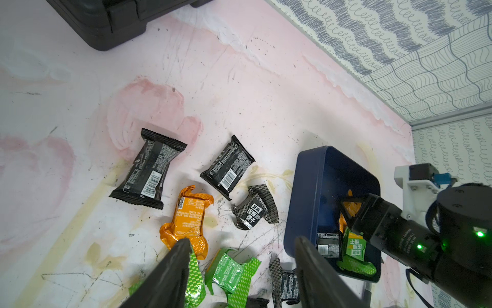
If we only count the gripper's forward direction, how far is the green cookie packet @ (x=229, y=274) from the fingertips, in centimeters? Answer: 6.7
Side offset from my fingertips to the green cookie packet @ (x=229, y=274), in centimeters? Count right as positive. Answer: -1.6
In the approach direction, what's the distance between the fingertips and the black packet @ (x=139, y=190), in centimeters? Answer: 8.6
